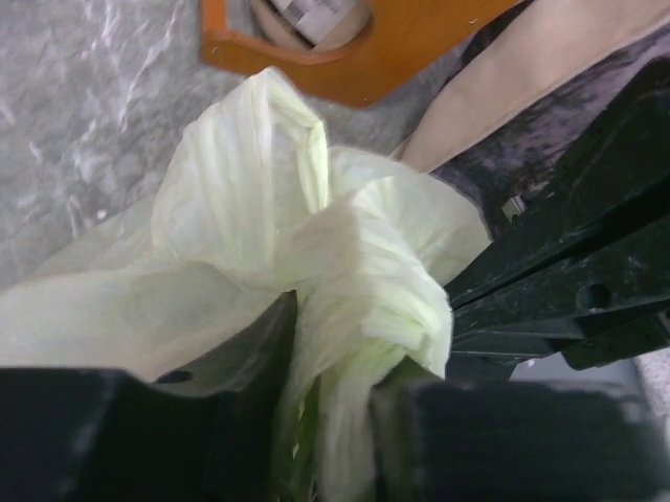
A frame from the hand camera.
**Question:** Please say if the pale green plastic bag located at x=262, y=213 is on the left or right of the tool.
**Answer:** left

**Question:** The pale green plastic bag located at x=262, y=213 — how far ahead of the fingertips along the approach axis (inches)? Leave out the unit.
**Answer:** 1.6

